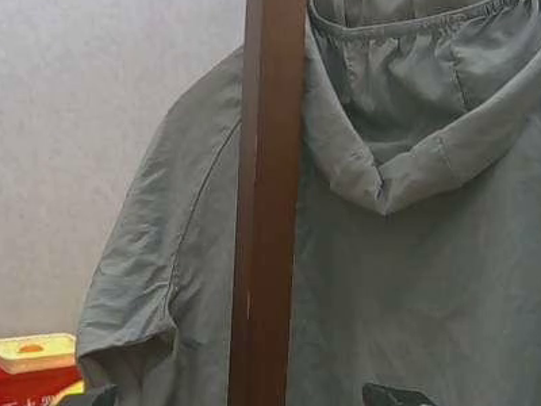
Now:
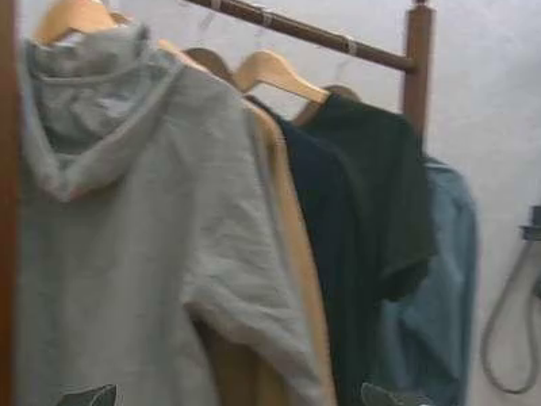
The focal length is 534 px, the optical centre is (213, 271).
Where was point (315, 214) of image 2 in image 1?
out of view
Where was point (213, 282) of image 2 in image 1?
out of view
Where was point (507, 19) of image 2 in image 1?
out of view
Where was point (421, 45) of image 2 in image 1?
out of view
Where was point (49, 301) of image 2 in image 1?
[325, 354]
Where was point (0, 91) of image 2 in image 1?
[281, 53]
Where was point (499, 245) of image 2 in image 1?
out of view
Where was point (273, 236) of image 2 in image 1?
out of view
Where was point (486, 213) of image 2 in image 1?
out of view
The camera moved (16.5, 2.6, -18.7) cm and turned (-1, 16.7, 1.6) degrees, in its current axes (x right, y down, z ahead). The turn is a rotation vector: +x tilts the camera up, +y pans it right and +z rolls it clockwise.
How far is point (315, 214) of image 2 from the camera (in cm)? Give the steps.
Match in image 1: out of view, so can't triangulate
Estimated depth ≈ 72.2 cm
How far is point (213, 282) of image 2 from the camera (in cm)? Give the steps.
Match in image 1: out of view, so can't triangulate
Estimated depth ≈ 52.3 cm
